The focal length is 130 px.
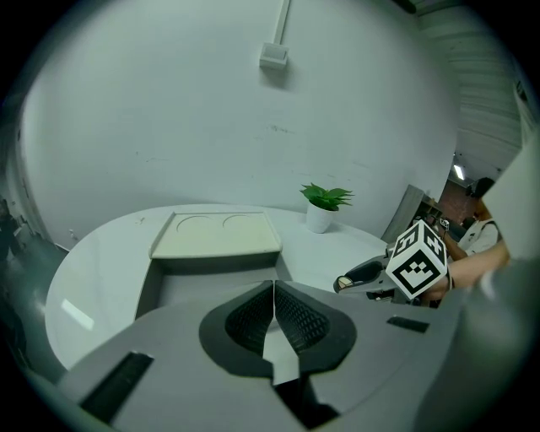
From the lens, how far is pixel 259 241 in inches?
9.89

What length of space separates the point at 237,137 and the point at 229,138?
0.031 m

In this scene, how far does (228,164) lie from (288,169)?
0.236 m

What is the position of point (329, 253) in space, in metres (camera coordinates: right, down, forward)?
(0.173, 0.111, 0.359)

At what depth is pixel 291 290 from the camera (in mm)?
87

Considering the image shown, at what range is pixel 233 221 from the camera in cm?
29.5

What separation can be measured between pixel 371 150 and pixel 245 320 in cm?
76.7

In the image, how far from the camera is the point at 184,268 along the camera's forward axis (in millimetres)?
212

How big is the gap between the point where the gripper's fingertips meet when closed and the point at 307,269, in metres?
0.218

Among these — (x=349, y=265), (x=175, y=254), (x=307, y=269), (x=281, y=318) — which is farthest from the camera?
(x=349, y=265)

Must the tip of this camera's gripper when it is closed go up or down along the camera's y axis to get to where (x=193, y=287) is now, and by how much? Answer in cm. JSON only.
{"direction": "down", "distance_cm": 8.1}

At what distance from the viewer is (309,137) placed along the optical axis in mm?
440

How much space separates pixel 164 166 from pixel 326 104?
68.7 centimetres

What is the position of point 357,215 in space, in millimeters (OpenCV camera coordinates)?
(511, -8, 683)

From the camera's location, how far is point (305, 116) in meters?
0.397

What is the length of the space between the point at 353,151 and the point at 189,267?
71.7 centimetres

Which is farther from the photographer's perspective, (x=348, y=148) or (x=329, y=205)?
(x=348, y=148)

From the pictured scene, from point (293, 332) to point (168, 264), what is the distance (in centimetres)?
24.4

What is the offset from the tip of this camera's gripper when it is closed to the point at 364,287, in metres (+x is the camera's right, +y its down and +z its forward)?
(0.157, 0.073, 0.071)

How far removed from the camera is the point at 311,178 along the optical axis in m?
0.529

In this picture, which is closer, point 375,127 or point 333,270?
point 333,270

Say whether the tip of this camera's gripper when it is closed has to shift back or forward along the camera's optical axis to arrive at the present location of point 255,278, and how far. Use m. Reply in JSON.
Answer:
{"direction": "forward", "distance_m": 0.139}

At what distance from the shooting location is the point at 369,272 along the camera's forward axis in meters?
0.230

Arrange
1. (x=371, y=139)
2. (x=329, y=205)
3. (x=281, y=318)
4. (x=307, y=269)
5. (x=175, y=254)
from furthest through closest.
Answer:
(x=371, y=139), (x=329, y=205), (x=307, y=269), (x=175, y=254), (x=281, y=318)

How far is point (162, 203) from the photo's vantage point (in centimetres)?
46.9

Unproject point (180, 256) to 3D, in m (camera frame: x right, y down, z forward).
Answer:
(-0.156, 0.069, 0.186)

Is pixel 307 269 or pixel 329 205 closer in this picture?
pixel 307 269
